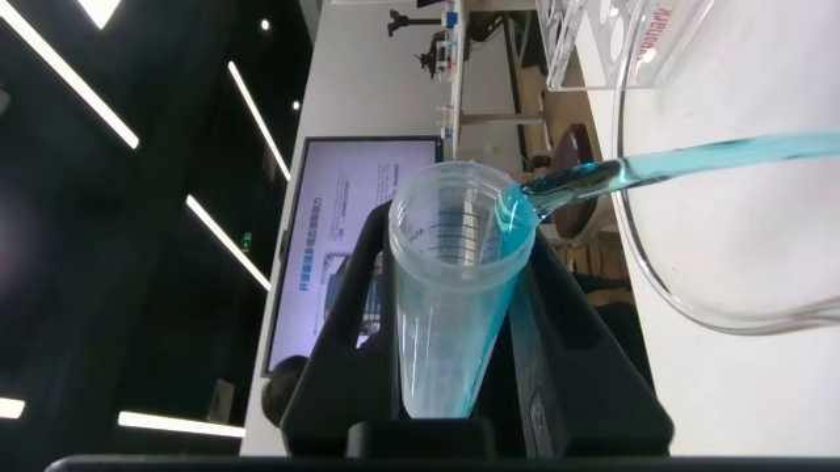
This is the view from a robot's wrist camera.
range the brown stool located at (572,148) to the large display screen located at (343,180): 235 centimetres
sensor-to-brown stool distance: 117 centimetres
